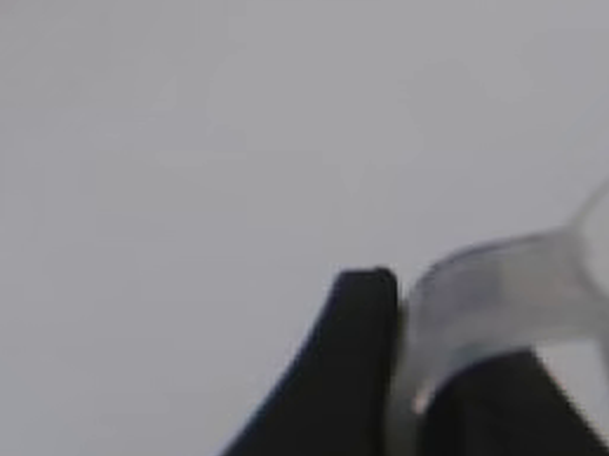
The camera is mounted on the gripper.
The distance between the lens and the spot at pixel (210, 15) is 79.3 cm.
Comparing the spot at pixel (405, 118) with the spot at pixel (297, 393), the object at greater depth is the spot at pixel (405, 118).
The spot at pixel (405, 118) and the spot at pixel (358, 299) sit about 53.7 cm from each other.
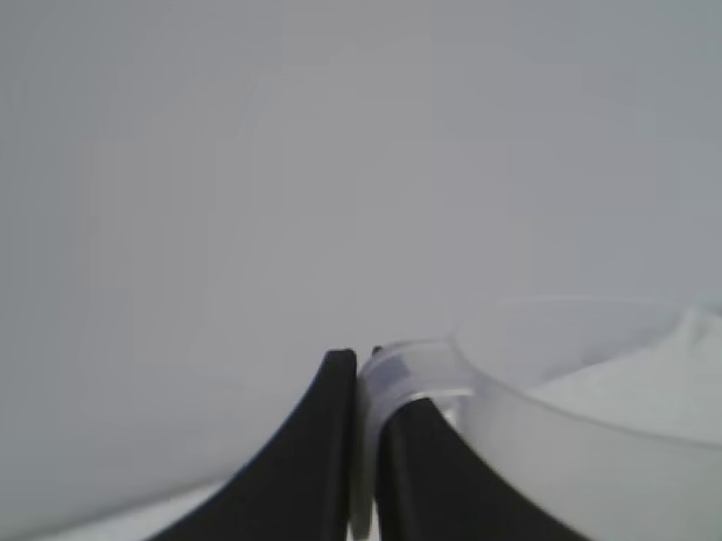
The distance between the lens and the spot at pixel (619, 170) is 42.7 cm.
Comparing the spot at pixel (348, 152) with the spot at pixel (477, 315), the object at greater depth is the spot at pixel (477, 315).
The spot at pixel (347, 286) and the spot at pixel (348, 152) sit about 8.8 cm from each other.
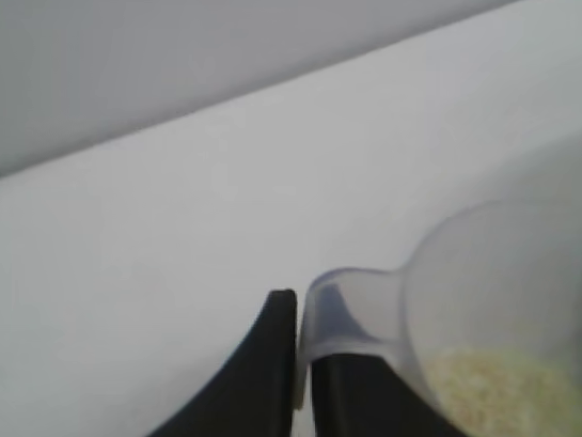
The distance between the lens and the spot at pixel (183, 344) is 22.9 cm.
Comparing the spot at pixel (26, 134) with the spot at pixel (362, 299), the object at greater depth is the spot at pixel (26, 134).
The spot at pixel (215, 37) and the spot at pixel (362, 299) sit about 21.2 cm from each other.
